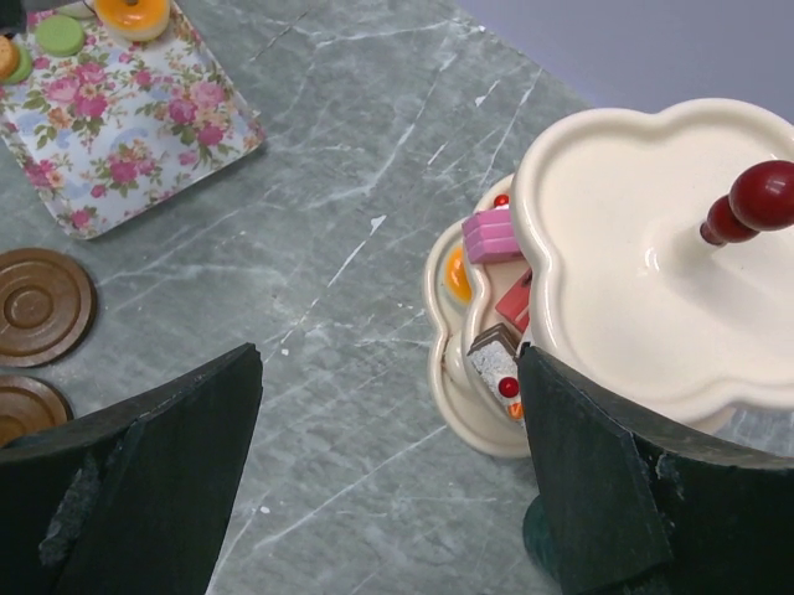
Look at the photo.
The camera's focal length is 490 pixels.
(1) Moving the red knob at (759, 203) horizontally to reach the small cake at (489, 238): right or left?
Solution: left
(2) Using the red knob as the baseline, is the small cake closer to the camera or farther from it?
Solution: farther
